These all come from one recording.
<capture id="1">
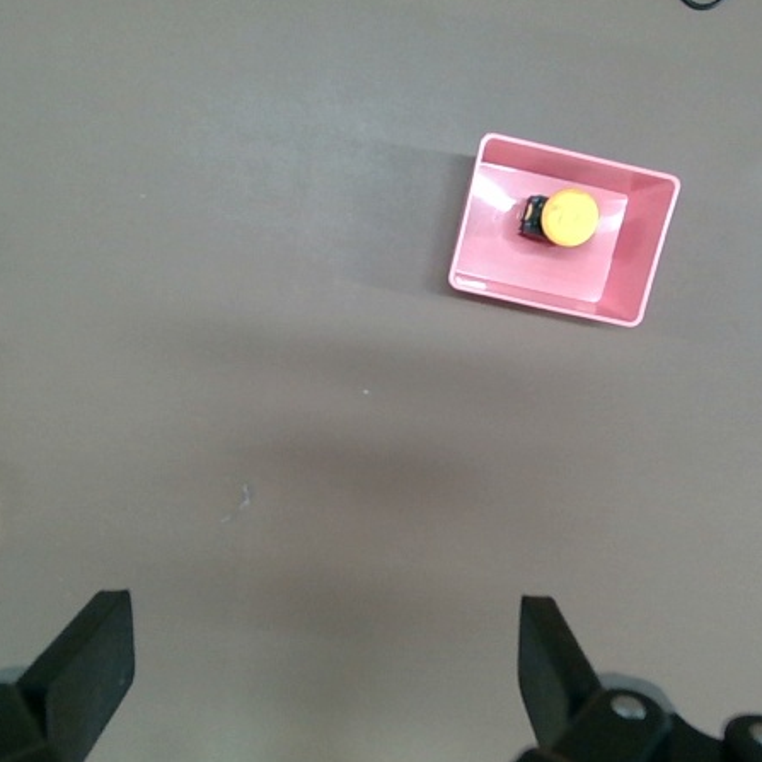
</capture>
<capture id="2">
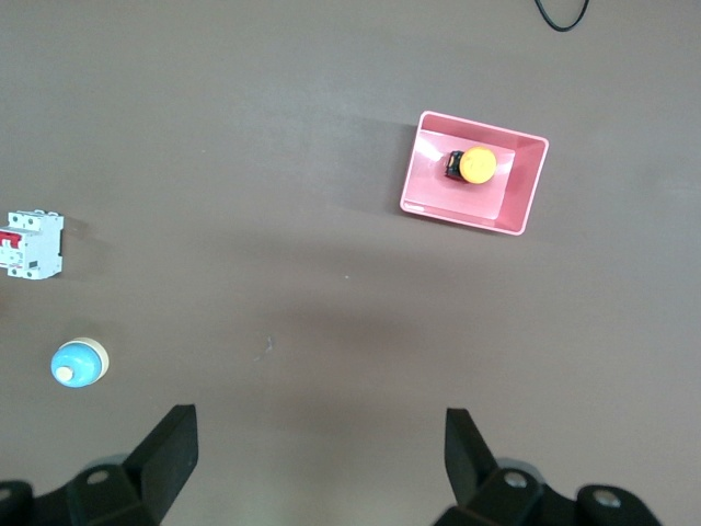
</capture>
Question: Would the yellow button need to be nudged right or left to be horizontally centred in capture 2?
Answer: Left

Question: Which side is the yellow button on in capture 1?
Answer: Right

